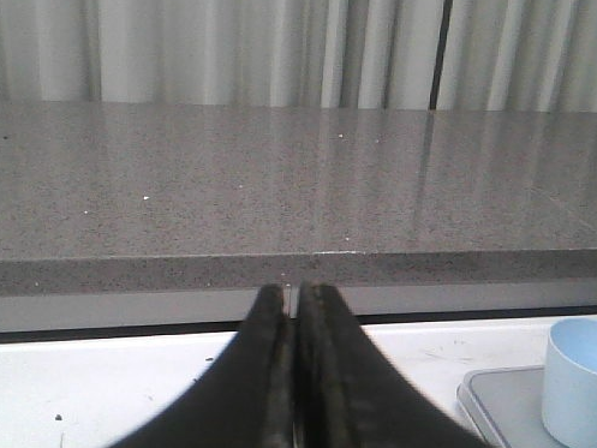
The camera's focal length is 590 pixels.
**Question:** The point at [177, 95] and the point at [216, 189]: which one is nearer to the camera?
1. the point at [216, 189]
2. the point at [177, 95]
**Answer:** 1

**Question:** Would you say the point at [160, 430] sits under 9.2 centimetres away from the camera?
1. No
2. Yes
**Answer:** 2

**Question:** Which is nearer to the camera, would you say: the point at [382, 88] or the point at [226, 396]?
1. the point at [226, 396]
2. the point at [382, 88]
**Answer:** 1

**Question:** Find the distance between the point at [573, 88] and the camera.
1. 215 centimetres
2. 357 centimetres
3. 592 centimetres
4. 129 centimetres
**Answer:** 4

